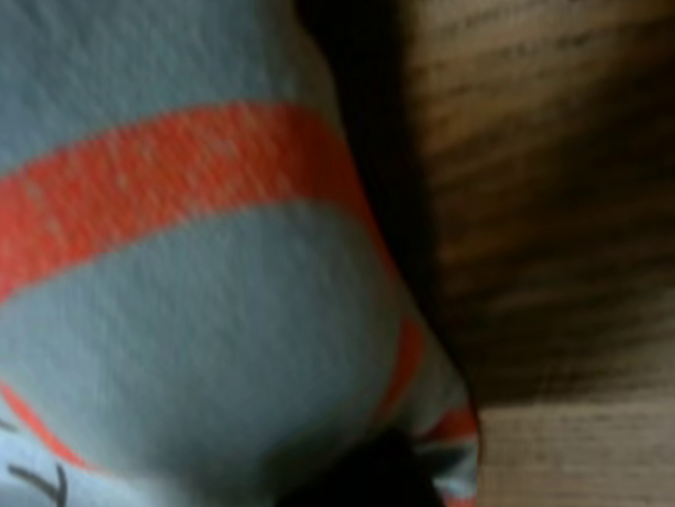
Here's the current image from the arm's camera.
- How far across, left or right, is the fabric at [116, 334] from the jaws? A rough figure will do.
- Left: 3 centimetres
